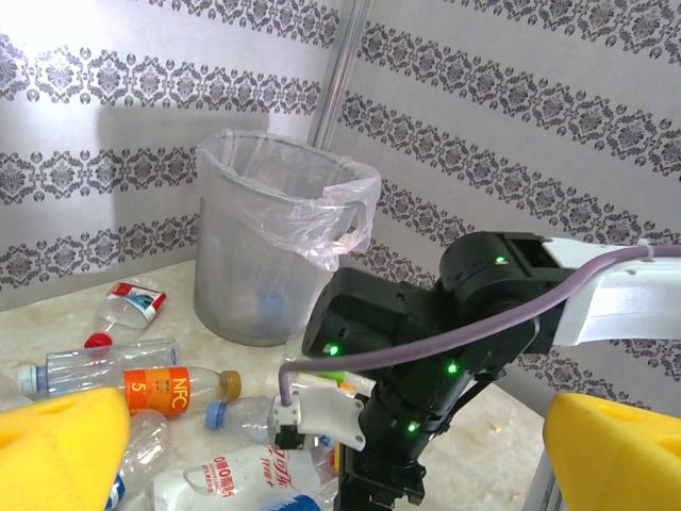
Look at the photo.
- larger camera distance point (215, 449) or point (383, 283): Point (215, 449)
- farther target (point (27, 253), point (160, 491)): Point (27, 253)
- depth reading for point (547, 241): 29.1 cm
- distance from point (383, 283) to point (27, 253): 55.0 cm
- measured distance point (195, 208) to point (547, 241): 64.6 cm
- lens-to-point (555, 300) distance: 23.9 cm
